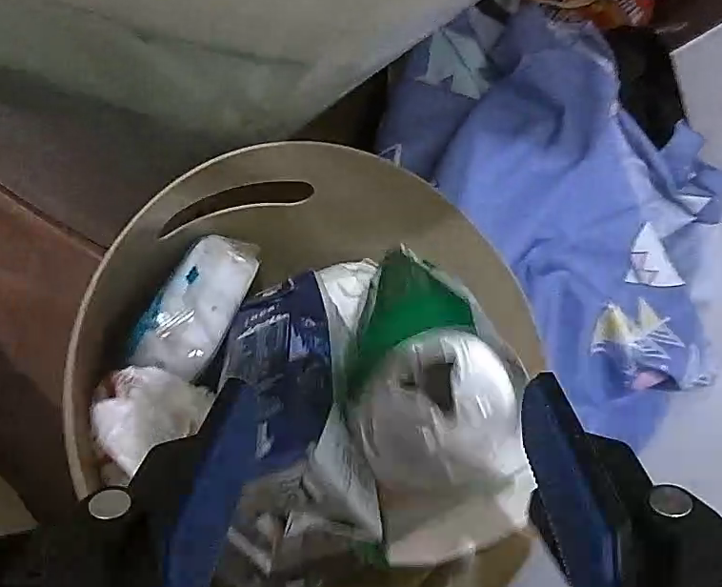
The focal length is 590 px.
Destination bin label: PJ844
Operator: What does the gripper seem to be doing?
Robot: It seems to be reaching into a bin to pick up or drop off a packaged item.
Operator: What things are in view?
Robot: A beige bin holding white, dark blue and green plastic-wrapped items, a patterned blue cloth, and the gripper's two jaws.
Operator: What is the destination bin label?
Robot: PJ844
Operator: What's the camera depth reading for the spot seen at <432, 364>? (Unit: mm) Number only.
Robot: 166
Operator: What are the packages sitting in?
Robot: A beige bin with a handle slot
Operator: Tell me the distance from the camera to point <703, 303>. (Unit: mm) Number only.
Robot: 604
